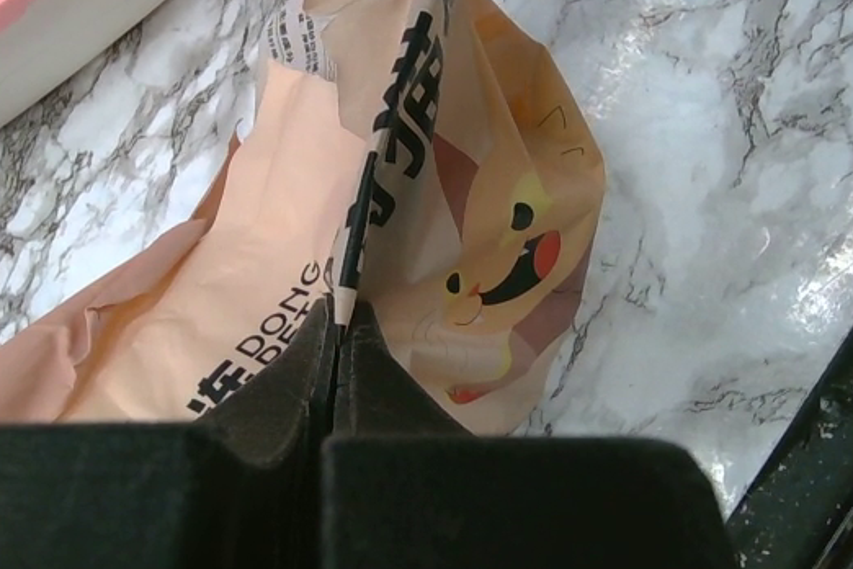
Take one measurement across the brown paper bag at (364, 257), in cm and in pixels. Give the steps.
Actual size ≈ 12.1 cm
Edges: (232, 155), (540, 394)
Size in pixels = √((540 - 232)² + (394 - 155)²) = 390 px
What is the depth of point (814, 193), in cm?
24.7
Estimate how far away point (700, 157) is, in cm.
26.2
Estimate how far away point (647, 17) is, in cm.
27.7
